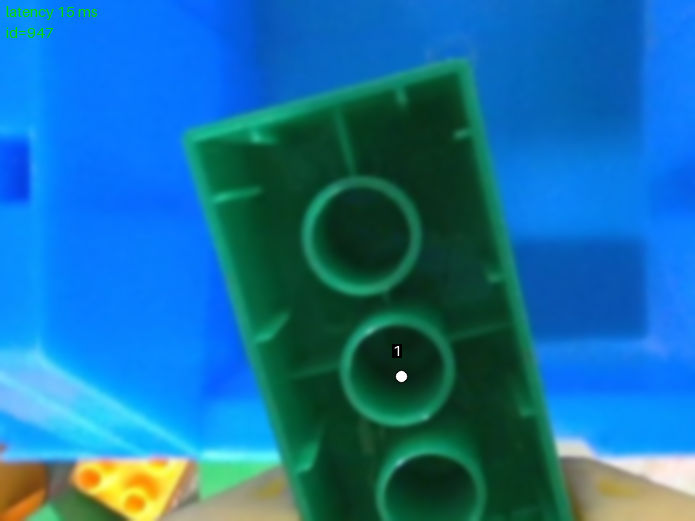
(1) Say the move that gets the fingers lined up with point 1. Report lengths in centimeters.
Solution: Left by 0.7 centimetres; up by 2.0 centimetres
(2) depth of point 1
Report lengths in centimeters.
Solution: 8.6 centimetres
